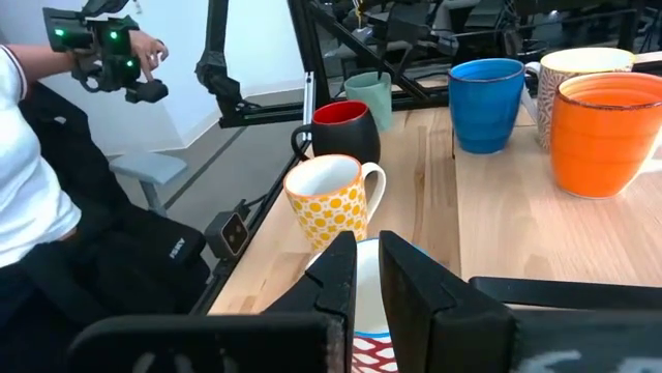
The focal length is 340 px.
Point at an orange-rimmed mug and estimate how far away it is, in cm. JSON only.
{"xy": [584, 131], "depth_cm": 29.4}
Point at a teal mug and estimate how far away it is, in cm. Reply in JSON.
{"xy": [366, 87], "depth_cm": 60.9}
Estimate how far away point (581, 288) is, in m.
0.115
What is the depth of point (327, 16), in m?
0.662
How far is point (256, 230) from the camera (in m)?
0.481
